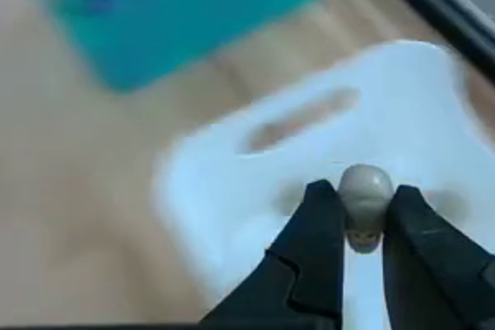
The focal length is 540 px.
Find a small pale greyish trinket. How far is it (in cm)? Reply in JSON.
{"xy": [365, 187], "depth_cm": 9.9}
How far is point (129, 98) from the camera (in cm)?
32.5
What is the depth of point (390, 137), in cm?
28.5
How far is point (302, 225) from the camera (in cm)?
8.8
